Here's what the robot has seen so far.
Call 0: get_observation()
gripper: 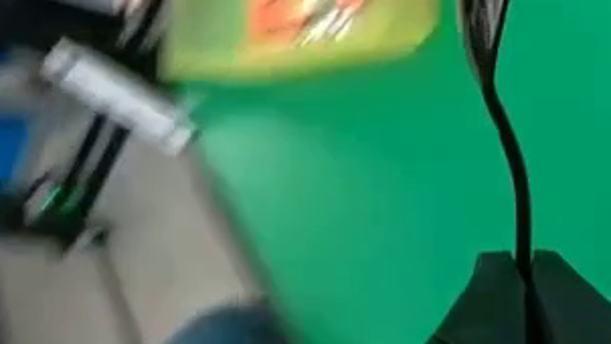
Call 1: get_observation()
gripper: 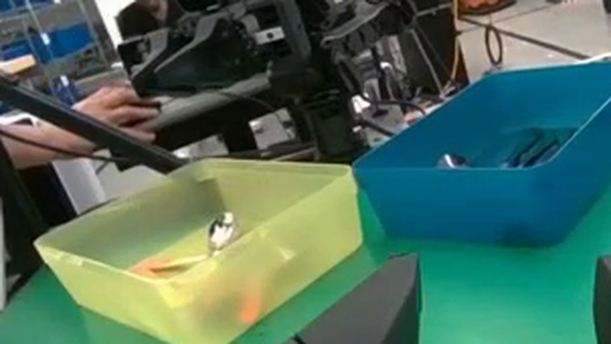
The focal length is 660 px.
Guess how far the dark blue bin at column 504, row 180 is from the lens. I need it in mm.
~472 millimetres.

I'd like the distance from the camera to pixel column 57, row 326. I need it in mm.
~651 millimetres.

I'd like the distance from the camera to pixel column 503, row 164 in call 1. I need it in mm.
~671 millimetres.

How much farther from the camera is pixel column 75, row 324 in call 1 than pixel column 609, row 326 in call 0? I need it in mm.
570 millimetres.

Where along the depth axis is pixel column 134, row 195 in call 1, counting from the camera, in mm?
~710 millimetres.

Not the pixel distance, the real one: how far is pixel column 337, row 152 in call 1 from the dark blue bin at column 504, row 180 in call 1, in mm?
~313 millimetres.

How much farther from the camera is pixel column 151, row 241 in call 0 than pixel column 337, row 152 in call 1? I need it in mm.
1595 millimetres.

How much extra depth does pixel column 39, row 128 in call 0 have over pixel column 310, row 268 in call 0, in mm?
~1862 millimetres.

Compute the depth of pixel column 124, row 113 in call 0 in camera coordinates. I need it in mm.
~705 millimetres.

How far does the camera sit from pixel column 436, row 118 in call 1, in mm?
~672 millimetres.

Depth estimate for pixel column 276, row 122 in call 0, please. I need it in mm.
~579 millimetres.

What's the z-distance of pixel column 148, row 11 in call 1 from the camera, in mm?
~665 millimetres.

